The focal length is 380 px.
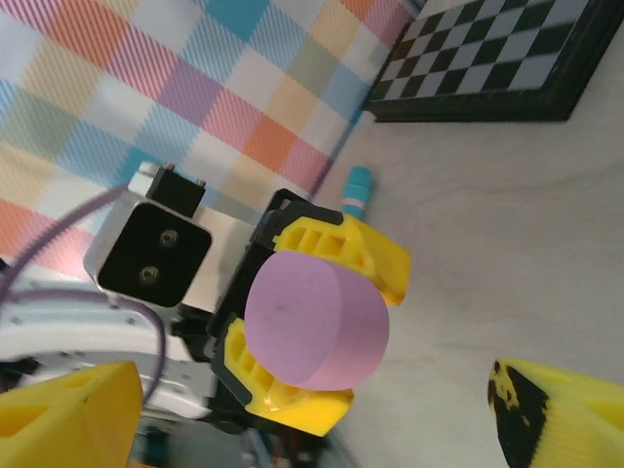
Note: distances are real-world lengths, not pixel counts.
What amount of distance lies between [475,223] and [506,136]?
118 millimetres

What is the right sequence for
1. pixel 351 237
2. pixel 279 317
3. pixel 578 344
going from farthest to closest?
pixel 578 344 > pixel 351 237 > pixel 279 317

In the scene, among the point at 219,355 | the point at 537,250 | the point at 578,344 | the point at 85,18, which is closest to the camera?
the point at 219,355

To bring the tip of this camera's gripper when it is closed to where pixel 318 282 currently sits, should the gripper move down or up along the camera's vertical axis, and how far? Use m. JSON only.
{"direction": "up", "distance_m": 0.021}

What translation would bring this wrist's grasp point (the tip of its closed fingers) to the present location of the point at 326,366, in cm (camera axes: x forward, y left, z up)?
(1.6, -0.4, -0.2)

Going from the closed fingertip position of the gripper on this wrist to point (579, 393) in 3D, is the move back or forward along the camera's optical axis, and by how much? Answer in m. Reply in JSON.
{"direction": "back", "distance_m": 0.022}

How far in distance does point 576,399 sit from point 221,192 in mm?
730

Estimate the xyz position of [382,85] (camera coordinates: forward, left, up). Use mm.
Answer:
(667, -131, 262)

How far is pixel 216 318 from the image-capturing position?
186 millimetres

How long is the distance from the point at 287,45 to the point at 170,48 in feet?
0.705

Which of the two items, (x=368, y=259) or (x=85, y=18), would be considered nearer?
(x=368, y=259)

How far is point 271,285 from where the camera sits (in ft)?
0.429

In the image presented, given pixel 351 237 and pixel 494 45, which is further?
pixel 494 45

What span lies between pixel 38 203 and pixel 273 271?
670mm

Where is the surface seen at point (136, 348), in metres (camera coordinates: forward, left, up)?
(0.330, 0.148, -0.098)

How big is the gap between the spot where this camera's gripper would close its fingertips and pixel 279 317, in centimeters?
3.4

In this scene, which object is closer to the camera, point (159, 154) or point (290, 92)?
point (159, 154)

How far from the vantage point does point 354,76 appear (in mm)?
801

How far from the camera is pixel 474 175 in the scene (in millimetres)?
480

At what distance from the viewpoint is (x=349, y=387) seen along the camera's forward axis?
0.119m

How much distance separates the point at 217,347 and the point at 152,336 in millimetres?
175

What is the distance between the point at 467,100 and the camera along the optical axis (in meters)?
0.486

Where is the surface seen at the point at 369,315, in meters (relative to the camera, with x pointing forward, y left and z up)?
(0.112, -0.018, -0.023)

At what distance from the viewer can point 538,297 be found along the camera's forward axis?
358mm

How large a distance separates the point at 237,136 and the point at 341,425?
0.531 meters

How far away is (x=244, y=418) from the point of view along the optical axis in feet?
1.651

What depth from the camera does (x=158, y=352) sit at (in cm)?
31.9
